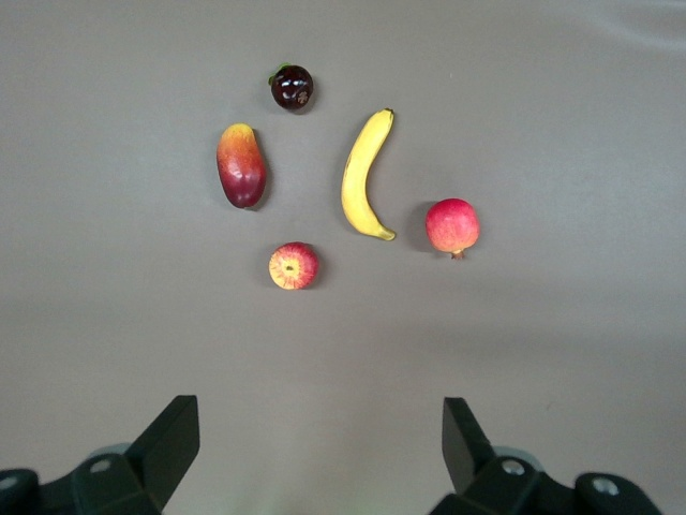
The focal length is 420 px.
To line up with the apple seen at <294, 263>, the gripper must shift left.
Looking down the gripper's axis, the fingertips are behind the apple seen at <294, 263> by 428 mm.
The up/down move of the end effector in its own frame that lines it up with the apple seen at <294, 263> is 23 mm up.
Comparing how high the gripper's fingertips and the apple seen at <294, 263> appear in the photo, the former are lower.
